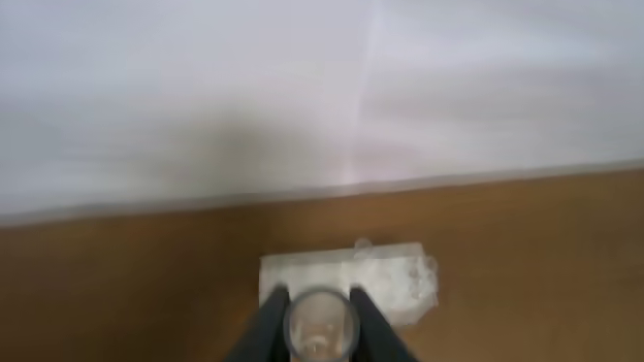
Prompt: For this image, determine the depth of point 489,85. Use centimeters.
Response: 38.4 cm

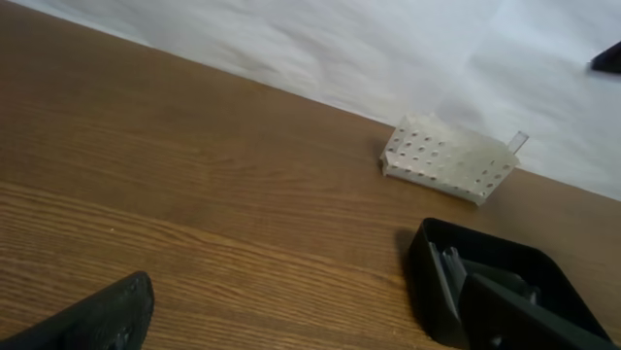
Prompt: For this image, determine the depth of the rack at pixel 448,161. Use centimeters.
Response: 47.1 cm

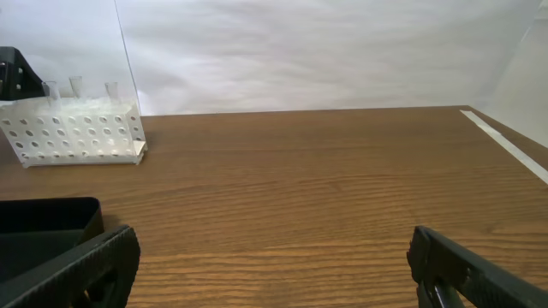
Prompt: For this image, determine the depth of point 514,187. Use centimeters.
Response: 40.5 cm

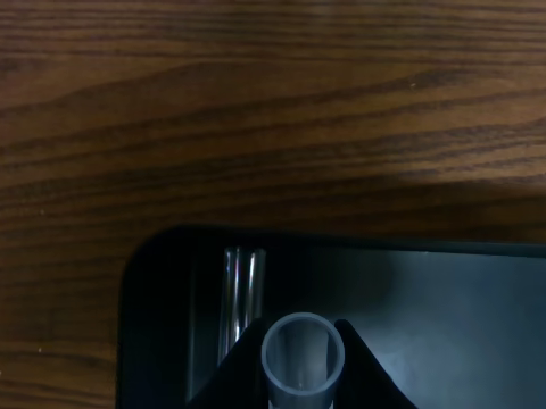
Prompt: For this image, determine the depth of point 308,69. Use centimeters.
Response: 15.8 cm

